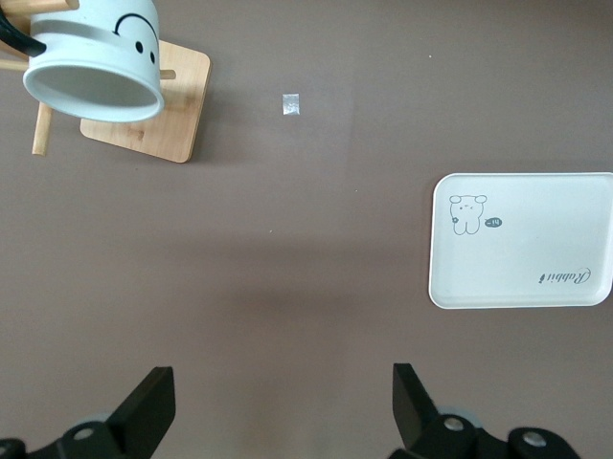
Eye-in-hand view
How far must the jaws travel forward to reach the level of the black handle at (31, 43), in meters? No need to be exact.
Answer:
about 0.10 meters
Do we move right or left to line up with the black handle at (31, 43)?
Answer:
left
Quick one: is the wooden peg at (45, 112) leftward of the tool tip? Yes or no?
Answer:
yes
Work out how much the end effector should move sideways and vertically to point at the cup. Report lengths in meters. No need to be exact.
Answer:
left: 0.14 meters; up: 0.18 meters
If the hand keeps moving straight where it points, how far until the fingertips are level with the cup, in meters? No need to be exact.
Answer:
about 0.10 meters
Measure how far the black handle at (31, 43) sits above or below the gripper's centerline in the wrist view. Report lengths in meters. No need to be exact.
Answer:
up: 0.18 meters
